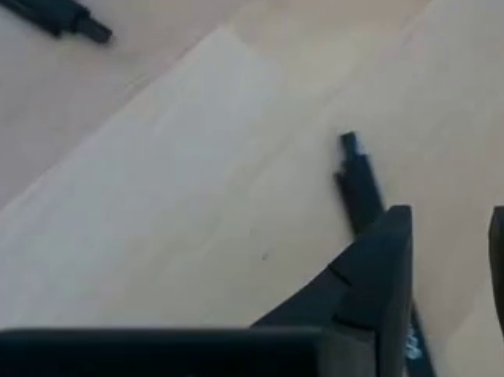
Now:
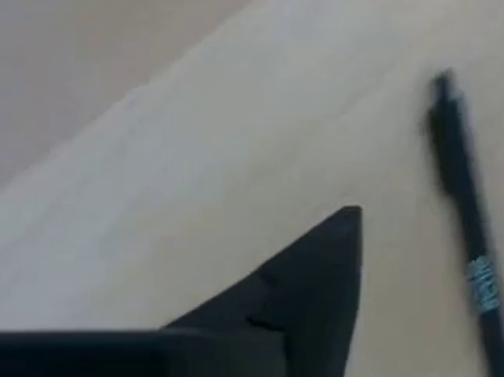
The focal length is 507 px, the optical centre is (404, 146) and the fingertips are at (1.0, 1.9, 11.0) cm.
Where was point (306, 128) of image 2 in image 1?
[218, 198]
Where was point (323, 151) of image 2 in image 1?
[237, 219]
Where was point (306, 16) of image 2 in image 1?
[208, 91]
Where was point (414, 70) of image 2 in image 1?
[320, 131]
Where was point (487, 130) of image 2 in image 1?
[395, 184]
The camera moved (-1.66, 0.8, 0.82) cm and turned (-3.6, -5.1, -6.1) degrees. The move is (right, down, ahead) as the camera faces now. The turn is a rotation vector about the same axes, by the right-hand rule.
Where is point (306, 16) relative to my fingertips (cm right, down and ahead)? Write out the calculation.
In image 1: (208, 91)
Lens distortion: small
With the camera's turn undone = (208, 91) rotated by (3.6, 5.1, 6.1) degrees = (265, 43)
Disparity in x = 265 - 306 = -41 px
Pixels from centre = 265 - 404 = -139 px
Depth = (focal length * move right - pixels from centre * move ahead) / disparity = (507 * (-1.66) - (-139) * 0.82) / (-41) = (-841.62 - (-113.98)) / (-41) = -727.64 / (-41) = 17.7 cm
Right of the camera = (x - centre x) * depth / focal length = (306 - 404) * 17.7 / 507 = -3.4 cm
Down from the camera = (y - centre y) * depth / focal length = (16 - 146) * 17.7 / 507 = -4.5 cm
Offset = (right, down, depth) - fingertips = (-3.4, -4.5, 17.7) - (1.0, 1.9, 11.0) = (-4.4, -6.4, 6.7) cm
Between the fingers? no
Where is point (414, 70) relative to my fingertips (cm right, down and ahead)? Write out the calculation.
In image 1: (320, 131)
Lens distortion: small
With the camera's turn undone = (320, 131) rotated by (3.6, 5.1, 6.1) degrees = (369, 93)
Disparity in x = 369 - 414 = -45 px
Pixels from centre = 369 - 404 = -35 px
Depth = (focal length * move right - pixels from centre * move ahead) / disparity = (507 * (-1.66) - (-35) * 0.82) / (-45) = (-841.62 - (-28.7)) / (-45) = -812.92 / (-45) = 18.1 cm
Right of the camera = (x - centre x) * depth / focal length = (414 - 404) * 18.1 / 507 = 0.4 cm
Down from the camera = (y - centre y) * depth / focal length = (70 - 146) * 18.1 / 507 = -2.7 cm
Offset = (right, down, depth) - fingertips = (0.4, -2.7, 18.1) - (1.0, 1.9, 11.0) = (-0.6, -4.6, 7.1) cm
Between the fingers? no
